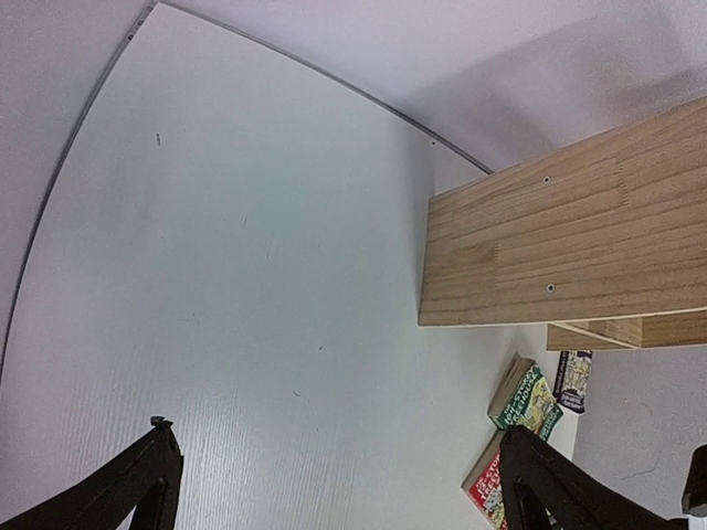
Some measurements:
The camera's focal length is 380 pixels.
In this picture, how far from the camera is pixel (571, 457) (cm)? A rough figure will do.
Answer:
approx. 75 cm
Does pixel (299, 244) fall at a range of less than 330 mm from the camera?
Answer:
no
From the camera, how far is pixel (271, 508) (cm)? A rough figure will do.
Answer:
approx. 37 cm
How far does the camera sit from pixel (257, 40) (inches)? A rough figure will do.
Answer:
approx. 18 in
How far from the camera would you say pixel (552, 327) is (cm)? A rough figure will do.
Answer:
approx. 71 cm
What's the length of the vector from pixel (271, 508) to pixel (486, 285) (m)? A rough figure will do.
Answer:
approx. 0.37 m
